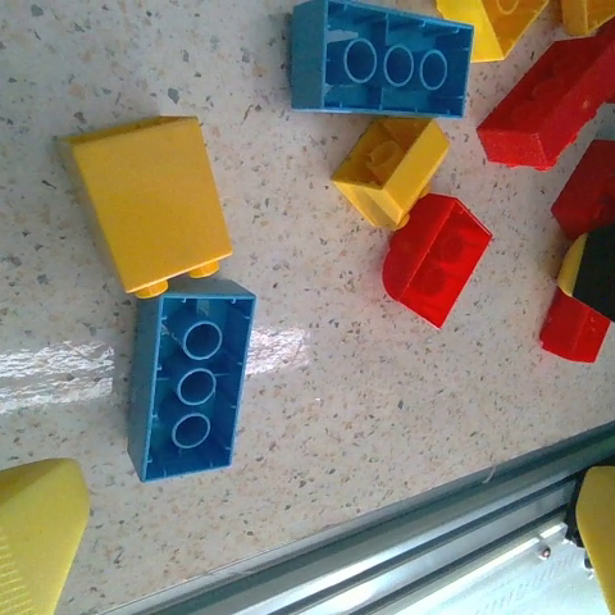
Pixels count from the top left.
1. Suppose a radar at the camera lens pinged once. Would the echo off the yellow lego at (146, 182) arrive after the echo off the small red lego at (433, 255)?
no
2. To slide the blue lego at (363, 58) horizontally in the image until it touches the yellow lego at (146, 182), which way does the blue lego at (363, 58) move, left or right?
left
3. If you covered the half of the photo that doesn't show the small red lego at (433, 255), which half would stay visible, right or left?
right
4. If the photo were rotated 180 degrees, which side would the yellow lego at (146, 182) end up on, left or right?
right
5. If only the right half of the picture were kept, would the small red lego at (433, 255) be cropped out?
no
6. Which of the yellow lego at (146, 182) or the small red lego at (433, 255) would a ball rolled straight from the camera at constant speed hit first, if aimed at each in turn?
the yellow lego
